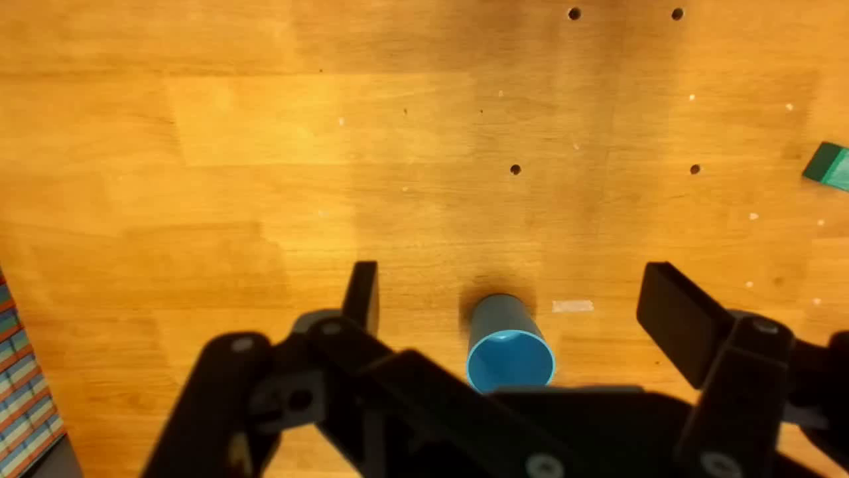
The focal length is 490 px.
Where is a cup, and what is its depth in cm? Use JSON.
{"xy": [507, 361], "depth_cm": 47.9}
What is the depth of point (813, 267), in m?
0.464
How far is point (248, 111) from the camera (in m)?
0.440
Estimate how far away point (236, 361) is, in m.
0.099
